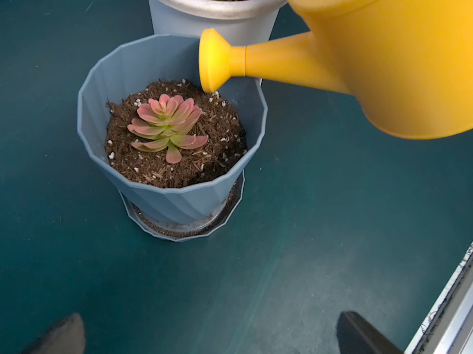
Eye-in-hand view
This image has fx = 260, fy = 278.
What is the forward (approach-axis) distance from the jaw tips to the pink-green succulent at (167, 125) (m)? Roughly 0.140 m.
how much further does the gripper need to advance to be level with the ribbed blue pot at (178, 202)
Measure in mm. It's 88 mm.
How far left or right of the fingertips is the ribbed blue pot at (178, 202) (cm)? 2.3 cm left to line up with the ribbed blue pot at (178, 202).
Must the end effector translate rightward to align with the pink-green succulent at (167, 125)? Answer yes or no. No.
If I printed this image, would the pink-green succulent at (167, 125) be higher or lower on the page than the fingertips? In the image, the pink-green succulent at (167, 125) appears higher than the fingertips.
